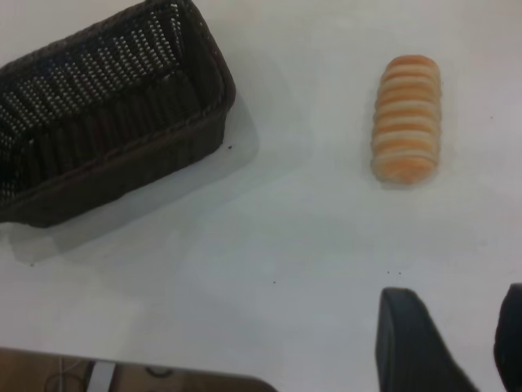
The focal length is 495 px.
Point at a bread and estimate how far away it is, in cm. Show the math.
Position in the image: (407, 118)
Endpoints: (374, 116), (440, 122)
Apparent span = sqrt((440 - 374)^2 + (122 - 116)^2) = 66 px
True span: about 6.3 cm
Distance from the camera = focal length * true span / apparent span = 495 * 6.3 / 66 = 47.2 cm
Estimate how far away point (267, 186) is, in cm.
51.9
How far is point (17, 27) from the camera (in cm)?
75.5
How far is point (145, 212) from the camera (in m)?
0.54
